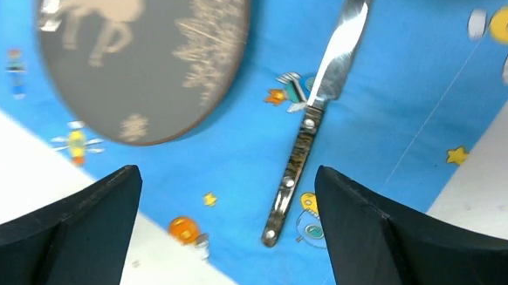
Along the approach direction, how far must the gripper still advance to reach the knife at pixel 331,76 (cm)?
9.6 centimeters
In this image, is the cloth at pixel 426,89 less than 30 centimeters from the tips of the fingers? True or false?
true
Are the gripper and the reindeer plate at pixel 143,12 aligned to within 4 centimeters? True or false?
false
left shift needed to align gripper with the knife at pixel 331,76? True or false?
false
The reindeer plate — how far ahead of the fingertips along the approach axis (cm)?
17.2 centimeters
